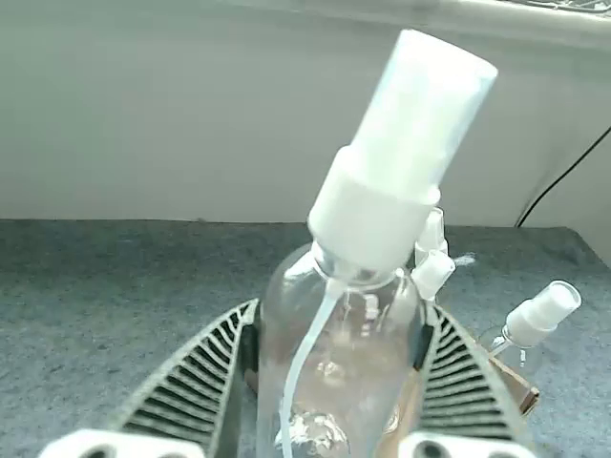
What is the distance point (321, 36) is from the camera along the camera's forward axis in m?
0.418

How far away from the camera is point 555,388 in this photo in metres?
0.366

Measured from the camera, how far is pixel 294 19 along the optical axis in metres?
0.406

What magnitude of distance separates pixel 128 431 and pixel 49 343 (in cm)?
33.3

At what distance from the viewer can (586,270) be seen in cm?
52.2

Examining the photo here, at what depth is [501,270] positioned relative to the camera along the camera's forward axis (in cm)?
50.3

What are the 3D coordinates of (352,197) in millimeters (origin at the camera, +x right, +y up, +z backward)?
(7, 6, -82)

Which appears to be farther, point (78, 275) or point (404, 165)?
point (78, 275)

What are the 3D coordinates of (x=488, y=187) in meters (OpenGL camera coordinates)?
(0.218, 0.053, -0.549)

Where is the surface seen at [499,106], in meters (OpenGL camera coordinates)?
(0.205, 0.138, -0.486)

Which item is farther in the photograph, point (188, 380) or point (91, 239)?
point (91, 239)

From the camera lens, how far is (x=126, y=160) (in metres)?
0.463

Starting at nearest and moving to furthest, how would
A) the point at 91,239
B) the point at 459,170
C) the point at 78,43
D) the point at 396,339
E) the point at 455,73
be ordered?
the point at 455,73
the point at 396,339
the point at 78,43
the point at 91,239
the point at 459,170

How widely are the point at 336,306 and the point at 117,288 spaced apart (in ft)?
1.191

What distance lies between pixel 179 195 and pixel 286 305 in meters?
0.420

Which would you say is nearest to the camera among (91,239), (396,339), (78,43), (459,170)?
(396,339)

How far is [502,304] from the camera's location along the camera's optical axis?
451 millimetres

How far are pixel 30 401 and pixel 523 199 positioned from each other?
0.566 meters

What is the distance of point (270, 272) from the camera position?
450 millimetres

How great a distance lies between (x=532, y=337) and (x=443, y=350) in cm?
17.6

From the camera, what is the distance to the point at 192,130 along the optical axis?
1.490 ft

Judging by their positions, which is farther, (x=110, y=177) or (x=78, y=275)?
(x=110, y=177)

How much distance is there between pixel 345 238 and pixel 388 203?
1.2 cm
